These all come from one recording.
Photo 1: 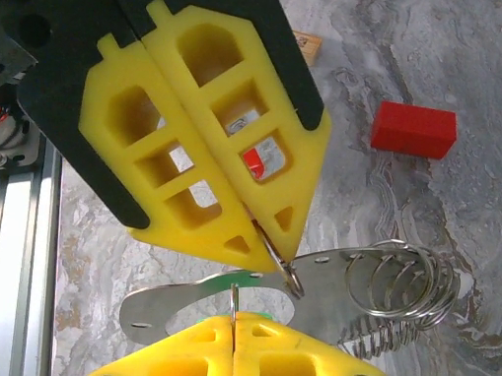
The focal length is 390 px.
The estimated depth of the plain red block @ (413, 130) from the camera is 0.32 m.
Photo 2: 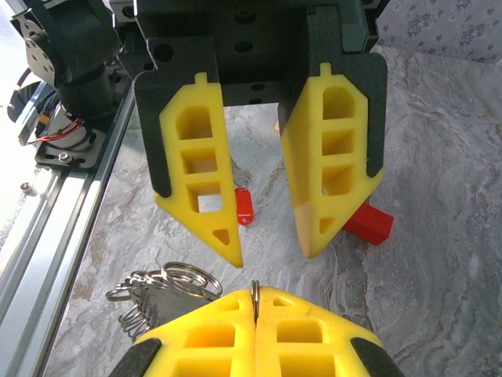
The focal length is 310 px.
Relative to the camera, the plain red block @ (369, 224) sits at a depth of 0.35 m.
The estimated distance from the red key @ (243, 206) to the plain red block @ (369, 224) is 0.14 m.
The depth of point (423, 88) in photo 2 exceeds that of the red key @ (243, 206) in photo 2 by 0.18 m.
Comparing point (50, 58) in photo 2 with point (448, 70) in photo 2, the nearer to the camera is point (50, 58) in photo 2.
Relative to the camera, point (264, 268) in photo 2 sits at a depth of 0.33 m.
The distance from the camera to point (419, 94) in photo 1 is 0.37 m.
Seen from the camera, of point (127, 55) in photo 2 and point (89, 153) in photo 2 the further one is point (89, 153) in photo 2.
